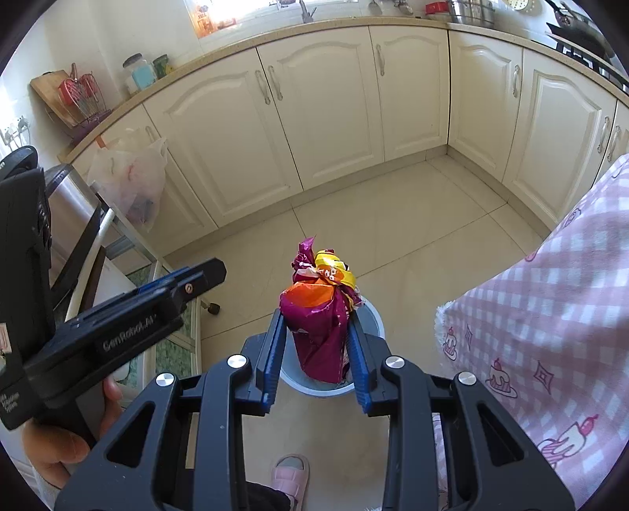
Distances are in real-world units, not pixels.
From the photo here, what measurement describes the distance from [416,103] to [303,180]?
659 millimetres

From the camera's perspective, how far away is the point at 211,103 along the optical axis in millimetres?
670

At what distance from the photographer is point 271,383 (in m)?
0.075

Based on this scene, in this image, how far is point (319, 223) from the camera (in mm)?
1065

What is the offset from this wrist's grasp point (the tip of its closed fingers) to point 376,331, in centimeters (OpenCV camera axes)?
(13.2, 12.2, 36.1)

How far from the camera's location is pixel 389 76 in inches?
30.09

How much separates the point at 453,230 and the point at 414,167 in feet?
1.552

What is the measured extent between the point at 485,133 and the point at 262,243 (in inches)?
46.54

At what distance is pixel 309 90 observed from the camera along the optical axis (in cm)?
74.6

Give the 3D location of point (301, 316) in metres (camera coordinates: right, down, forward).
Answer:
(-0.006, 0.028, 0.113)

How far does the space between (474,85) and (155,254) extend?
1.425 metres

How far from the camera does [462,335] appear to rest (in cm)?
28.1

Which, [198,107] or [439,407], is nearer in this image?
[439,407]

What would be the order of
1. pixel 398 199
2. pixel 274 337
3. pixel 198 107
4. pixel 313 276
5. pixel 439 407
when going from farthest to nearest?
pixel 398 199 → pixel 198 107 → pixel 313 276 → pixel 274 337 → pixel 439 407

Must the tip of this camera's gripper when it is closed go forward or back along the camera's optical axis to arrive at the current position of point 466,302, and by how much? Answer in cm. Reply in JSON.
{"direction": "forward", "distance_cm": 14.7}

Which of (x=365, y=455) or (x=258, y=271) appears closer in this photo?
(x=365, y=455)

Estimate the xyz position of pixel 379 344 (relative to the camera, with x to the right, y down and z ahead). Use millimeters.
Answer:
(26, 35, 91)

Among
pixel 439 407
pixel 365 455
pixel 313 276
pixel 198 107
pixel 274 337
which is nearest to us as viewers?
pixel 439 407

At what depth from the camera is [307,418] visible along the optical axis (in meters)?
0.601

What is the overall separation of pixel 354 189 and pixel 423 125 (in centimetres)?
50.2

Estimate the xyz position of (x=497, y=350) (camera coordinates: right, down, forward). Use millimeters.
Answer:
(189, 96, 183)

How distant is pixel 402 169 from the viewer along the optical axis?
1.179 m

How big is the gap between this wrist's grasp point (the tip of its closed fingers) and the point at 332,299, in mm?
21

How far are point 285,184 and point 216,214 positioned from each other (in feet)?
1.105

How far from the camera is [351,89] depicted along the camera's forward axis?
0.781m

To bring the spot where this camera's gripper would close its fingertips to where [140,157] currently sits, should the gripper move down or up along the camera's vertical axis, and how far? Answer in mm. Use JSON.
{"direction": "up", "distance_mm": 367}

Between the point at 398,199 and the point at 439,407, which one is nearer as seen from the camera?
the point at 439,407
